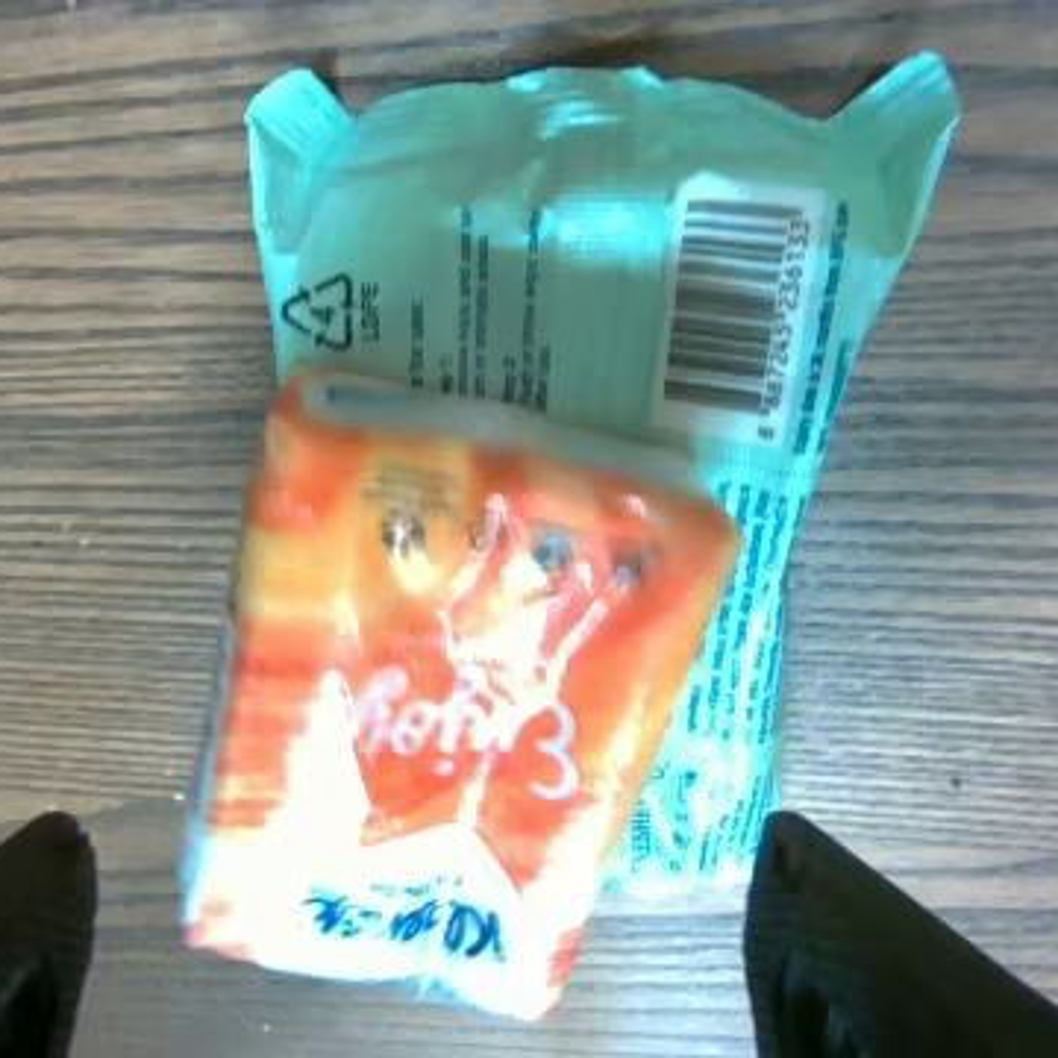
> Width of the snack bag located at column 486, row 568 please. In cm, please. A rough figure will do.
5
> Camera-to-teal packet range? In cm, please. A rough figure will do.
11
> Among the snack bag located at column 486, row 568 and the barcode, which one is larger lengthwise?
snack bag
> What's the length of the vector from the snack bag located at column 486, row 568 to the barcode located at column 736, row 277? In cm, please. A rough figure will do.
4
